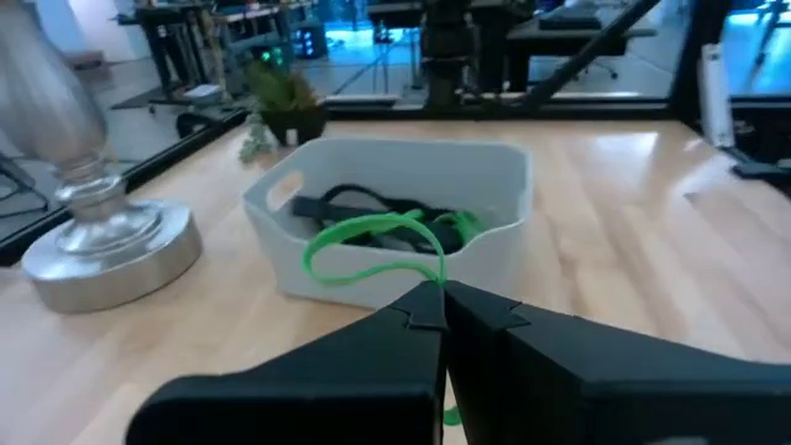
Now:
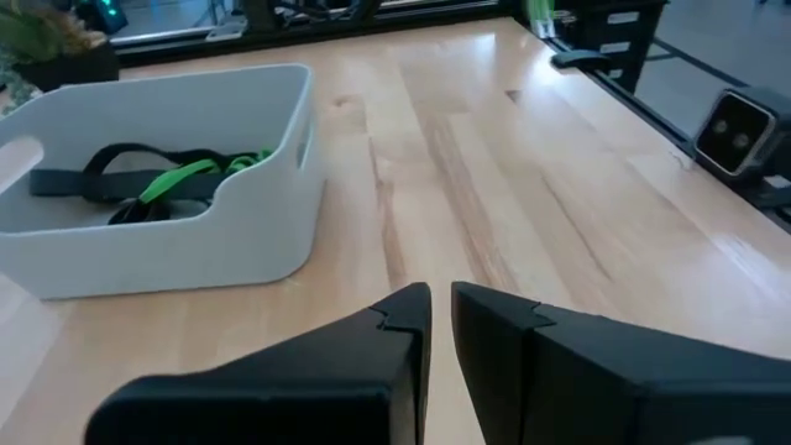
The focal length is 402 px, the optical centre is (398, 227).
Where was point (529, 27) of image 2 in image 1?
[702, 134]
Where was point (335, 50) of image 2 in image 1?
[504, 130]
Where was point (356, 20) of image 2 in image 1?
[526, 107]
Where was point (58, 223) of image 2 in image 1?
[300, 237]
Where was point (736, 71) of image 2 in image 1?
out of view
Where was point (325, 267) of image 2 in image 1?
hidden
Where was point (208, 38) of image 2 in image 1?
[395, 106]
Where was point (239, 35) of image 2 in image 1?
[421, 107]
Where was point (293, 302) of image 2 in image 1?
hidden
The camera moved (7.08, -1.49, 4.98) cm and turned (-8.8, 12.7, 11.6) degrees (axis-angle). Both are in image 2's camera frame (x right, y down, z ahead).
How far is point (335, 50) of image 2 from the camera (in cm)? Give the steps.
Same point in image 1: (504, 130)
Lens distortion: small
With the camera's turn undone = (504, 130) rotated by (8.8, -12.7, -11.6) degrees = (388, 54)
Parallax in x = 388 - 335 = 53 px
Pixels from centre = 388 - 398 = -10 px
Depth = (focal length * move right - pixels from centre * move ahead) / parallax = (402 * 7.08 - (-10) * 4.98) / 53 = (2846.16 - (-49.8)) / 53 = 2895.96 / 53 = 54.6 cm
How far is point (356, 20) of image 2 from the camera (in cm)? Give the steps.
Same point in image 1: (526, 107)
Lens distortion: small
With the camera's turn undone = (526, 107) rotated by (8.8, -12.7, -11.6) degrees = (405, 27)
Parallax in x = 405 - 356 = 49 px
Pixels from centre = 405 - 398 = 7 px
Depth = (focal length * move right - pixels from centre * move ahead) / parallax = (402 * 7.08 - 7 * 4.98) / 49 = (2846.16 - 34.86) / 49 = 2811.3 / 49 = 57.4 cm
